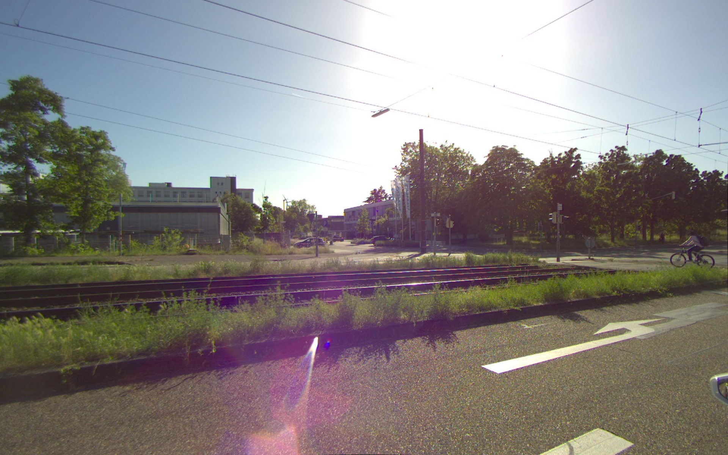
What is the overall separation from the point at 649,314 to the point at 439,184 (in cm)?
5732

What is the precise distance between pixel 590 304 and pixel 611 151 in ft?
180

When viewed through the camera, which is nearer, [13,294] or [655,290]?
[13,294]

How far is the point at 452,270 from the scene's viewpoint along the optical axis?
13.5 m

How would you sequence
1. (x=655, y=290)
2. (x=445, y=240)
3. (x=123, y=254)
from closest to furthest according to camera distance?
(x=655, y=290) → (x=123, y=254) → (x=445, y=240)

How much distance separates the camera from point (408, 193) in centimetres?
6342

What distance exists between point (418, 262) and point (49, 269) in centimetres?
1208

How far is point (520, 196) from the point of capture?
44719 millimetres

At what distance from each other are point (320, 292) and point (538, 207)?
1687 inches

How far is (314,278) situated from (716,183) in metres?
88.5

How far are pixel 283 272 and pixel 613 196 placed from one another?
6009 cm

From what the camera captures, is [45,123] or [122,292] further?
[45,123]

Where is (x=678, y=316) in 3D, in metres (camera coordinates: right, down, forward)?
(5.69, 1.50, 6.81)

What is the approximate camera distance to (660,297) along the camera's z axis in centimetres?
874

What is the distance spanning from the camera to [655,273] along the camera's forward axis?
10275 mm

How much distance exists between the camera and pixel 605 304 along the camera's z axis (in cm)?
776

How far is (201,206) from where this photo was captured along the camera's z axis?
143 feet

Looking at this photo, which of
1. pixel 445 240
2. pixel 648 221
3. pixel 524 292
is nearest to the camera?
pixel 524 292

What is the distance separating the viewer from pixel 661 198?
57.1 metres

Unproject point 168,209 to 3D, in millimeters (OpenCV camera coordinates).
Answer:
(-22579, -2294, 42440)

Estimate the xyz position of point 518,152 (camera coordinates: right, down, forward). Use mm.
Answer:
(19420, -9565, 47914)

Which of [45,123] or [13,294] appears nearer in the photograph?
[13,294]

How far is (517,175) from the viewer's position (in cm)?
4635
